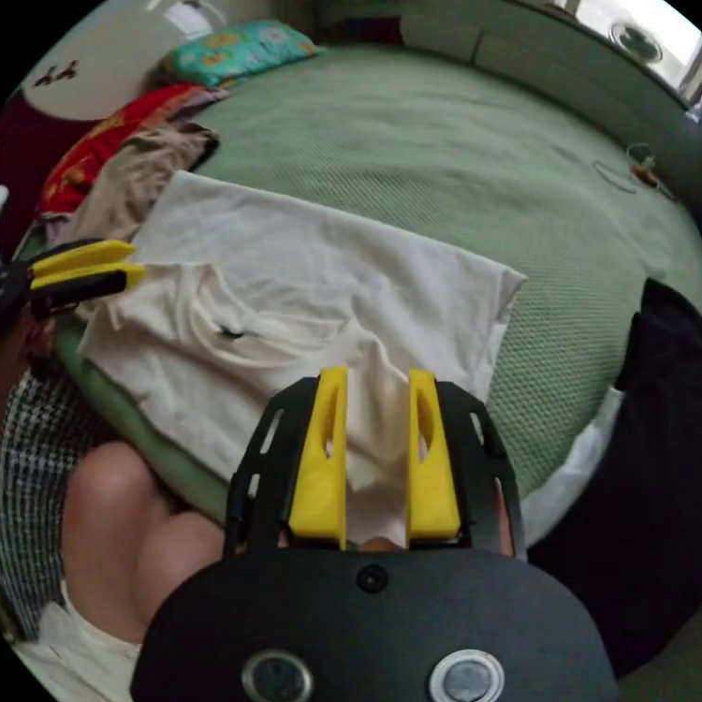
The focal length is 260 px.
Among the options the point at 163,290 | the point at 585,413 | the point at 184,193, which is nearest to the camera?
the point at 585,413

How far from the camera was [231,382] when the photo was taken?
0.24 meters

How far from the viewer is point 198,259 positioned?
29.8 centimetres

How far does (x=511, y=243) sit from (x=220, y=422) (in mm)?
388

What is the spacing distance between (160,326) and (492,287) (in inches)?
14.43

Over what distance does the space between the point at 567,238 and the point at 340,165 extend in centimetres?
35.3

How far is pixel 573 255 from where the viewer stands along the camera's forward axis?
27.2cm

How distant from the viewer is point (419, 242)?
27.7 cm

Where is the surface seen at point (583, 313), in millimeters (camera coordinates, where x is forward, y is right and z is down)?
(239, 281, -56)

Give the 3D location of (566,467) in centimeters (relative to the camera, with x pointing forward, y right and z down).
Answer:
(15.1, 17.5, 9.1)

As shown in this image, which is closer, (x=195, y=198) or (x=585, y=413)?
(x=585, y=413)

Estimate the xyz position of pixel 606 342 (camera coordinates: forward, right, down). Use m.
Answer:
(0.223, 0.309, -0.022)

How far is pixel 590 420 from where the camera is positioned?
197 millimetres

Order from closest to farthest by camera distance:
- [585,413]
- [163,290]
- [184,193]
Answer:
1. [585,413]
2. [163,290]
3. [184,193]

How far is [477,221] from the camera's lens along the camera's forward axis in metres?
0.30

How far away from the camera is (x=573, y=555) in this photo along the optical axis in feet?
0.30

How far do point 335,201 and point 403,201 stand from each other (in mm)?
88

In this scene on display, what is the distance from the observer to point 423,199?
311 mm

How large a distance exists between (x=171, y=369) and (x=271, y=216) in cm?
21.8

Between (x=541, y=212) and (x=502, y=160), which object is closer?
(x=541, y=212)

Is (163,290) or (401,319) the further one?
(163,290)

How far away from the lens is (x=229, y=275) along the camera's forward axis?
0.29 meters

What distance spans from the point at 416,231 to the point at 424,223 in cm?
1.9
